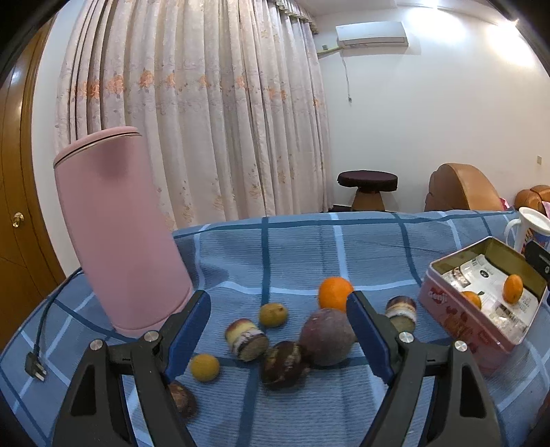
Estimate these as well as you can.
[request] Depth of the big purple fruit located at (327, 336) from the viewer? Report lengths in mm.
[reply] 145
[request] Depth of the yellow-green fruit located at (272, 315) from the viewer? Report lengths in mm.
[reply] 203
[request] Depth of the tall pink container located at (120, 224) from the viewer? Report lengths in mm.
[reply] 163
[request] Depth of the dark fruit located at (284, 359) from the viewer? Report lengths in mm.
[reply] 138
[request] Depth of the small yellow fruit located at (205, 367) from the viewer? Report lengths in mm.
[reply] 147
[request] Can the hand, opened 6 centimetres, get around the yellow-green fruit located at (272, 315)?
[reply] Yes
